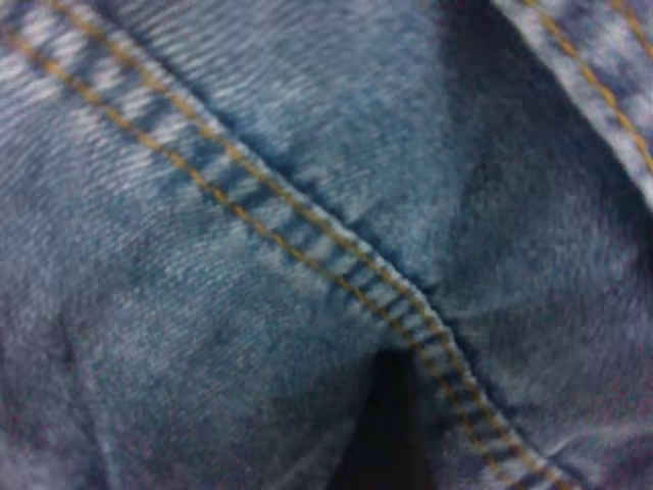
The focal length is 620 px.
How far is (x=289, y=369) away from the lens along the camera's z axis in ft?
0.42

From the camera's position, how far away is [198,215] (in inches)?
4.90

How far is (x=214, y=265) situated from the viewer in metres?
0.12

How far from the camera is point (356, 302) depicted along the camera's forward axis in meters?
0.13

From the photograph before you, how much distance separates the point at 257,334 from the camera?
0.416ft

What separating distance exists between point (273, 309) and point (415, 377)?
31 millimetres

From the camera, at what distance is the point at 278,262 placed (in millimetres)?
126

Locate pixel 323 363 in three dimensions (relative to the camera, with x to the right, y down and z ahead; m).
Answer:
(-0.002, 0.023, 0.129)

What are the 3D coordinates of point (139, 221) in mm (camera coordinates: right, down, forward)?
(-38, -6, 124)

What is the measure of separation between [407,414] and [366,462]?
1.5 centimetres

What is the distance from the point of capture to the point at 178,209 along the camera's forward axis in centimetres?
12.4

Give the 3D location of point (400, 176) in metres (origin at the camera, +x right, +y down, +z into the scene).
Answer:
(0.013, -0.015, 0.121)

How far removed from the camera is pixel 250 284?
12.6 cm

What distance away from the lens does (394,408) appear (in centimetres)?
10.2
